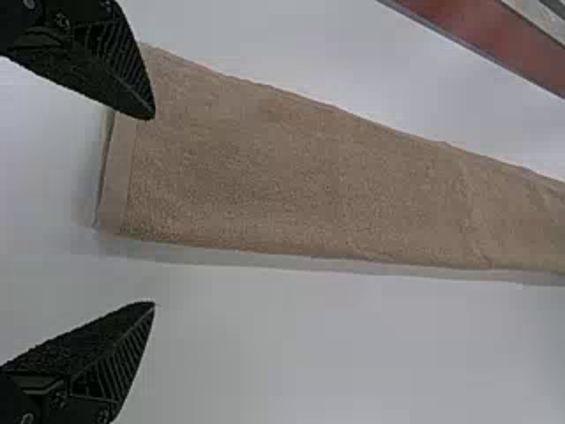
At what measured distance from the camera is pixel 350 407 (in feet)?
0.979

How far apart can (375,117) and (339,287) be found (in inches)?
8.62

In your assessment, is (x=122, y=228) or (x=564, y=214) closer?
(x=122, y=228)

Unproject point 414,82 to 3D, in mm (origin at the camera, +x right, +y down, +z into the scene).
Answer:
(183, -180, 518)

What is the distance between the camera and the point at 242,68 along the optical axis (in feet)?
1.219

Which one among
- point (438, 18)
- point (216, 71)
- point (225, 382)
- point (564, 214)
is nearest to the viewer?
point (225, 382)

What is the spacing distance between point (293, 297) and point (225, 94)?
0.190 m

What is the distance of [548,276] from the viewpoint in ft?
1.676

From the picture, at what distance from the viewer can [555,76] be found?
333.4cm

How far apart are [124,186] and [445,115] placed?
0.442m

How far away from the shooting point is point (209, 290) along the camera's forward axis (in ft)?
0.912

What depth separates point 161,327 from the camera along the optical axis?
25.4 cm

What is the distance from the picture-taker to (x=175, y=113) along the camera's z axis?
0.316 meters

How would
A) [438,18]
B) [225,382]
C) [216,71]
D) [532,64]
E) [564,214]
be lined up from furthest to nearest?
[532,64], [438,18], [564,214], [216,71], [225,382]

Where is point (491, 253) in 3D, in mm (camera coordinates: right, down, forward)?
(258, 51, 456)

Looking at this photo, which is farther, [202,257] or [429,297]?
[429,297]

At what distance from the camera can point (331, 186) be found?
0.370 metres

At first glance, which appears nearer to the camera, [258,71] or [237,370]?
[237,370]

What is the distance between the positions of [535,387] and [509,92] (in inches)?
19.76

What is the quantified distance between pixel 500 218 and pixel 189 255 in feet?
1.376

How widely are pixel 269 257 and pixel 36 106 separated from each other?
19.5 cm

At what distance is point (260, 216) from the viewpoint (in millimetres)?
319

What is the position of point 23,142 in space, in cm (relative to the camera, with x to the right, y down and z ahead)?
(-16.7, -4.5, 25.4)
